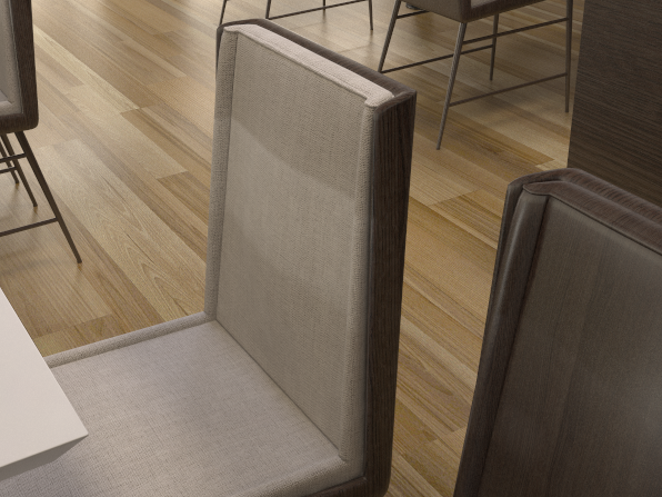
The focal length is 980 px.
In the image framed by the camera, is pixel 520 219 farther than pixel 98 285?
No

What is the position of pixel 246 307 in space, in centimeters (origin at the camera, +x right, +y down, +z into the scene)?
(-12, 8, 137)

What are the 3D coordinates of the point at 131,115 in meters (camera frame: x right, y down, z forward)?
(-0.70, -0.47, 3.38)

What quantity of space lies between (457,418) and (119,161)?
4.98ft

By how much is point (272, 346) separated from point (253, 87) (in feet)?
1.12

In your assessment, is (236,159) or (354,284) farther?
(236,159)

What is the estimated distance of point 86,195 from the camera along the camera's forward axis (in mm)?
2842

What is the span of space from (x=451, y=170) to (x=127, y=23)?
202cm

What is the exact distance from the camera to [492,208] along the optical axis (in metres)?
2.75

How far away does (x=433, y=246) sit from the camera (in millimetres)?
2573

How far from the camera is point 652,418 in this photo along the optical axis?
78 cm

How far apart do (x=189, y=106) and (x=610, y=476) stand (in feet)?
9.19

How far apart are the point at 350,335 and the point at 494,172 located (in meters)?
1.91

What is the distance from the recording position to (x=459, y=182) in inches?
114

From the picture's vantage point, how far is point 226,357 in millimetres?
1384

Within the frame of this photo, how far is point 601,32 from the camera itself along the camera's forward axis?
2128 mm

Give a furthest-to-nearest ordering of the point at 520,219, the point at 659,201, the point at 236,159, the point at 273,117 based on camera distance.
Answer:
the point at 659,201 → the point at 236,159 → the point at 273,117 → the point at 520,219

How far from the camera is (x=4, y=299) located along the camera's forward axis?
957 mm

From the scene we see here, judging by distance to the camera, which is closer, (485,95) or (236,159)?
(236,159)

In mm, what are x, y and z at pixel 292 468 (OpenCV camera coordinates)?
(-47, 261, 1192)

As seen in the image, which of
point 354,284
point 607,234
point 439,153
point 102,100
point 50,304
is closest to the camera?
point 607,234

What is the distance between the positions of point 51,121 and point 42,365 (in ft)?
8.62

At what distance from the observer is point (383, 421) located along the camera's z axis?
1.18 m
